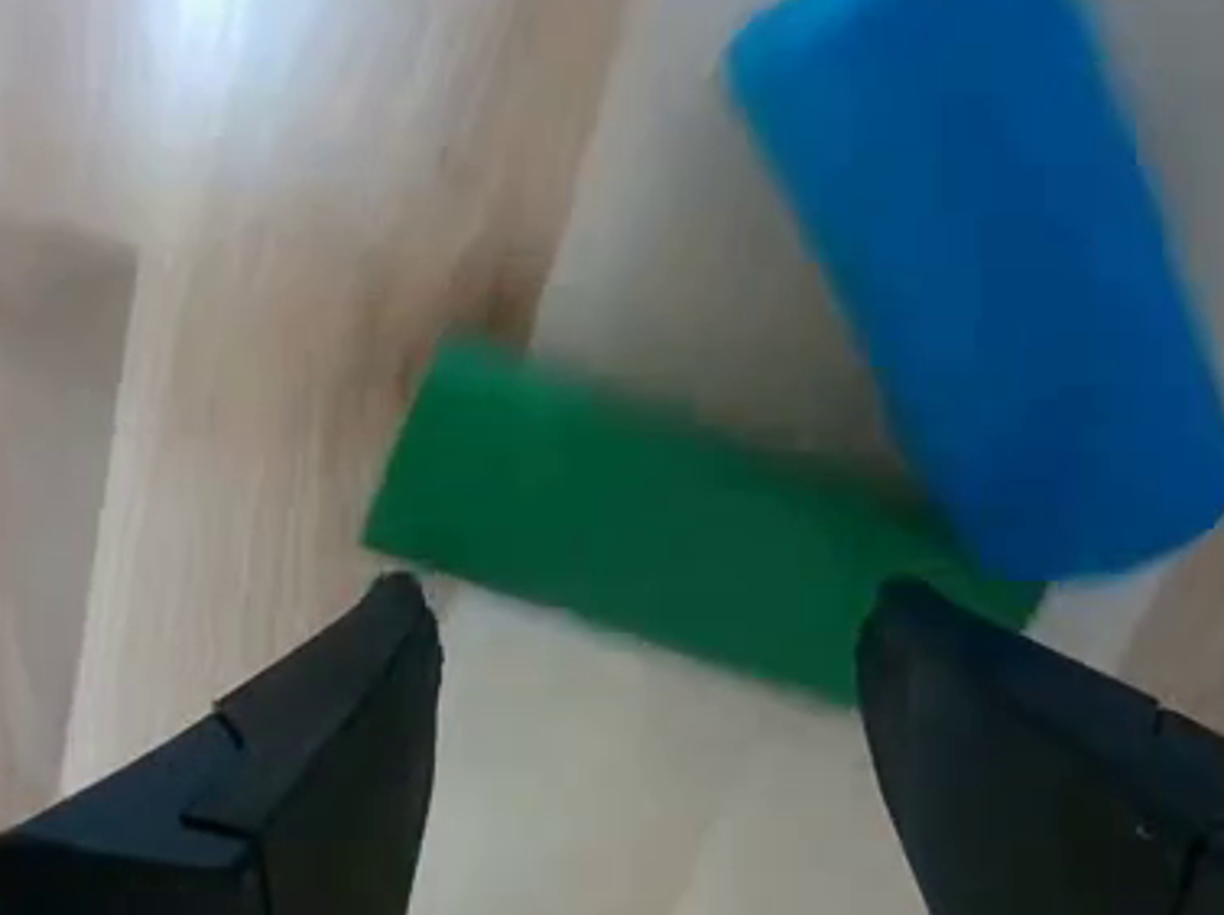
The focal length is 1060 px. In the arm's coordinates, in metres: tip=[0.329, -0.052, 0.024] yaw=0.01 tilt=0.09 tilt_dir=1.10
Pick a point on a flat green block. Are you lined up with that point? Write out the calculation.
Flat green block: pixel (634, 533)
Where the gripper would land: (632, 585)
Offset right in the picture ~ 0.000 m
Offset up in the picture ~ 0.007 m
Picture right, in the arm's axes = (cos(yaw), sin(yaw)) = (cos(0.01), sin(0.01)) = (1.000, 0.010)
Picture up, in the arm's axes = (-sin(yaw), cos(yaw)) = (-0.010, 1.000)
Move = offset right * picture right + offset up * picture up = 0.000 * (1.000, 0.010) + 0.007 * (-0.010, 1.000) = (0.000, 0.007) m
New position = tip + move = (0.329, -0.052) + (0.000, 0.007) = (0.329, -0.045) m
Distance to move = sqrt(0.000**2 + 0.007**2) = 0.007 m
Lined up (within 0.02 m)? 0.007 < 0.02, so yes
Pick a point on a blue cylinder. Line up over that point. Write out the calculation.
Blue cylinder: pixel (988, 225)
Where the gripper would land: (632, 585)
Offset right in the picture ~ 0.029 m
Offset up in the picture ~ 0.042 m
Picture right, in the arm's axes = (cos(yaw), sin(yaw)) = (cos(0.01), sin(0.01)) = (1.000, 0.010)
Picture up, in the arm's axes = (-sin(yaw), cos(yaw)) = (-0.010, 1.000)
Move = offset right * picture right + offset up * picture up = 0.029 * (1.000, 0.010) + 0.042 * (-0.010, 1.000) = (0.029, 0.042) m
New position = tip + move = (0.329, -0.052) + (0.029, 0.042) = (0.358, -0.010) m
Distance to move = sqrt(0.029**2 + 0.042**2) = 0.051 m
Lined up before the move (within 0.02 m)? 0.051 >= 0.02, so no
